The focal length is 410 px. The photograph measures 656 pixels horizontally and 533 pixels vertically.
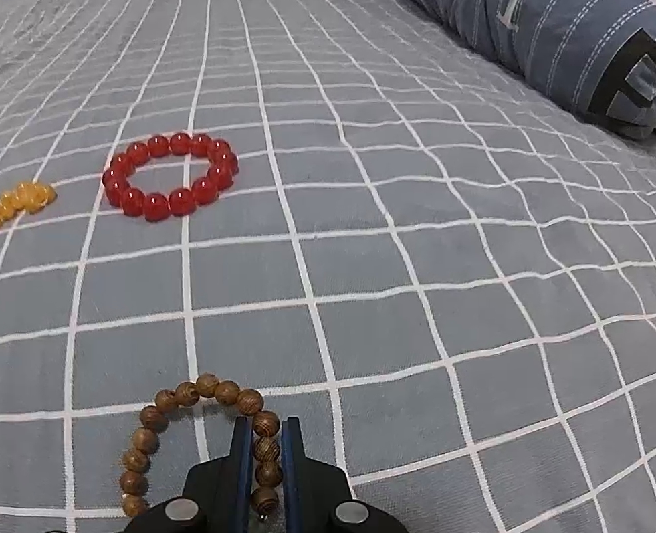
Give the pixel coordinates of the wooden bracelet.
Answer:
[194, 437]

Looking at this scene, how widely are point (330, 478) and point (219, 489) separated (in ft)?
0.080

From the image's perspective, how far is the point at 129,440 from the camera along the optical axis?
11.7 cm

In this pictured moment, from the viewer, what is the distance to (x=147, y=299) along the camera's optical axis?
15.5 cm

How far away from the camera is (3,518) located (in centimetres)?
8.6

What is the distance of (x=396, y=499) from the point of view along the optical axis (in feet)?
0.389

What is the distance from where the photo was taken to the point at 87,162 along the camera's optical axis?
0.218 metres

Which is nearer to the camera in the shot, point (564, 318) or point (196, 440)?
point (196, 440)

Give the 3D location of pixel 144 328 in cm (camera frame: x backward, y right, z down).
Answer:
(-14.6, -7.0, 2.3)

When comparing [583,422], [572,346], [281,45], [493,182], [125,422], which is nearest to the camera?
[125,422]

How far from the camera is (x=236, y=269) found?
0.562 ft

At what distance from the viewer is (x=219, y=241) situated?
0.594 ft

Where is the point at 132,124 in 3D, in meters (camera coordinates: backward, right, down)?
(-0.252, -0.131, -0.104)

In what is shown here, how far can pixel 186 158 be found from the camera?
22.8 cm

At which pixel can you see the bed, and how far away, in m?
(394,296), 0.174 m

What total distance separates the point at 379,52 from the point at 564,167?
248 mm

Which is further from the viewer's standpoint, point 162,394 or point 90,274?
point 90,274

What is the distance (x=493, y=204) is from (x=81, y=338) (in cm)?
22.1

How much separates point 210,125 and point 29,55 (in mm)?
417
